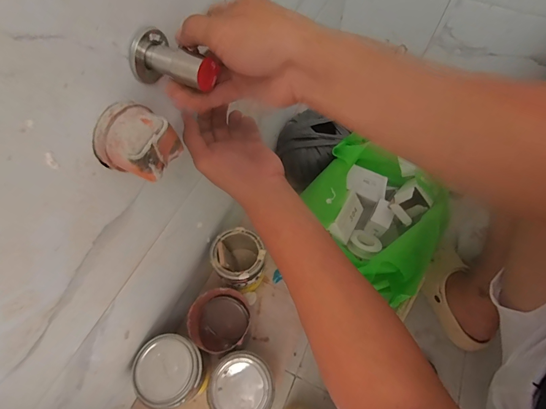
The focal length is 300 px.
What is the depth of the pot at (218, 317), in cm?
58.3
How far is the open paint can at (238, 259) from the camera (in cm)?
63.6
